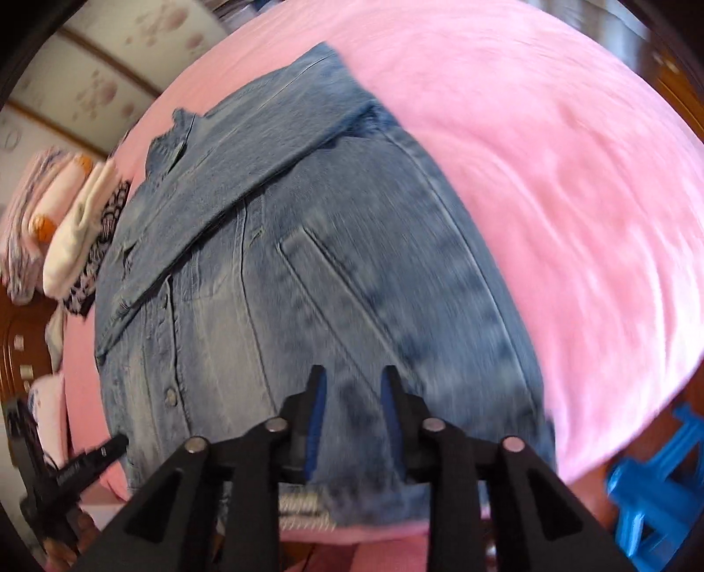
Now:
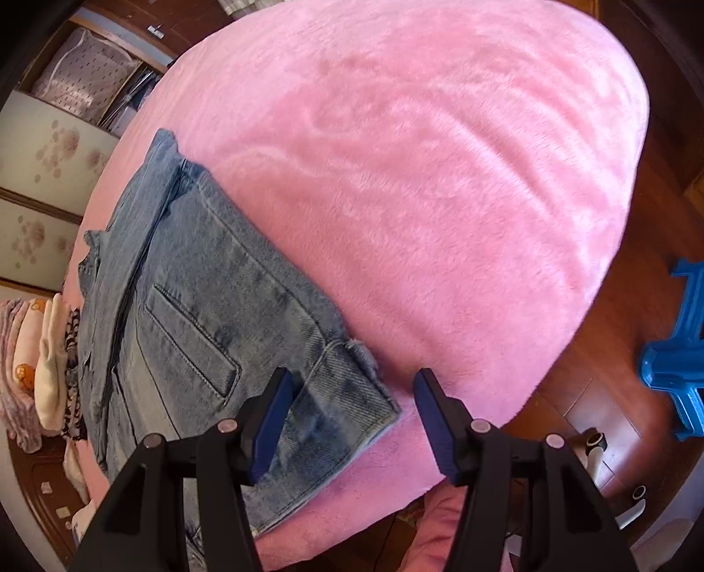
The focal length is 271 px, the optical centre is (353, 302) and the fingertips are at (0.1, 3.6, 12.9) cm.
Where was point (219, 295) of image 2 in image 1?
[426, 305]
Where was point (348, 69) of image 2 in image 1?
[595, 144]
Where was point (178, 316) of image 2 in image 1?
[342, 289]
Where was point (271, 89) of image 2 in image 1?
[507, 95]
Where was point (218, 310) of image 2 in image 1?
[418, 319]
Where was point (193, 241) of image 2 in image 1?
[391, 212]
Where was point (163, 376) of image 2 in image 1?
[280, 343]
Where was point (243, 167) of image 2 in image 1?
[476, 169]
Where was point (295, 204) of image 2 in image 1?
[541, 262]
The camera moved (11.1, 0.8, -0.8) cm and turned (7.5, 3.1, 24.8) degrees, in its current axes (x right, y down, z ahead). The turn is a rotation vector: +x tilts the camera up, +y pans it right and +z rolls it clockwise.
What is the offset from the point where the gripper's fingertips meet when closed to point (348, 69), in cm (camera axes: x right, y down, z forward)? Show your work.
In image 1: (595, 144)
Lens distortion: too large to triangulate
Estimated depth ~ 14.4 cm
Right of the camera ~ -0.4 cm
Down from the camera ~ -17.1 cm
Offset = (right, down, depth) - fingertips = (-0.4, -17.1, 14.4) - (0.1, 3.6, 12.9) = (-0.5, -20.7, 1.5) cm
Between the fingers? no
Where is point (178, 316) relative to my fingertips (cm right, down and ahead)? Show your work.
In image 1: (342, 289)
Lens distortion: too large to triangulate
Estimated depth ~ 16.3 cm
Right of the camera ~ -12.3 cm
Down from the camera ~ 1.0 cm
Offset = (right, down, depth) - fingertips = (-12.3, 1.0, 16.3) - (0.1, 3.6, 12.9) = (-12.4, -2.6, 3.4) cm
Between the fingers? no
